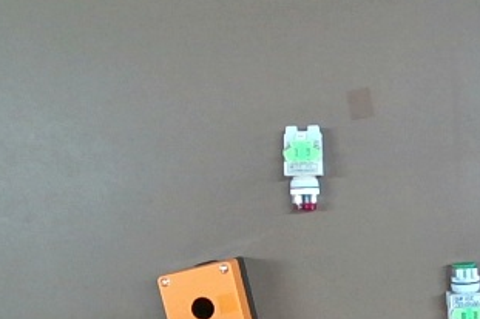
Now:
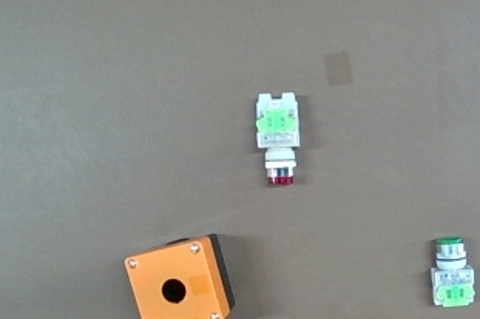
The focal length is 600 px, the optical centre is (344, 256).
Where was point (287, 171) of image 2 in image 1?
[311, 198]
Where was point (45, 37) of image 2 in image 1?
[90, 73]
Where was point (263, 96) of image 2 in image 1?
[289, 128]
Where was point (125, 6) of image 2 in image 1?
[165, 46]
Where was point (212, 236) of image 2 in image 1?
[239, 258]
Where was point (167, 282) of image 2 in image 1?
[196, 300]
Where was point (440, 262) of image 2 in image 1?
[455, 286]
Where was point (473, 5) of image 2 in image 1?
out of view
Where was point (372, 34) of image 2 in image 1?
[392, 72]
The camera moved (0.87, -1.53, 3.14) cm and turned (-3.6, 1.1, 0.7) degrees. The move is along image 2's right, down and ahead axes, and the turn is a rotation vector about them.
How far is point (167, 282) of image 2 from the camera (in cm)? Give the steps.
In image 1: (196, 300)
Lens distortion: small
With the camera's turn undone = (196, 300) rotated by (3.6, -1.1, -0.7) degrees = (184, 264)
Parallax in y = 264 - 282 = -18 px
Pixels from centre = 264 - 256 = 8 px
Depth = (focal length * move down - pixels from centre * move ahead) / parallax = (600 * (-1.53) - 8 * 3.14) / (-18) = (-918 - 25.12) / (-18) = -943.12 / (-18) = 52.4 cm
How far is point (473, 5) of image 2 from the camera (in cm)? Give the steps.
In image 1: out of view, so can't triangulate
Depth: about 54.9 cm
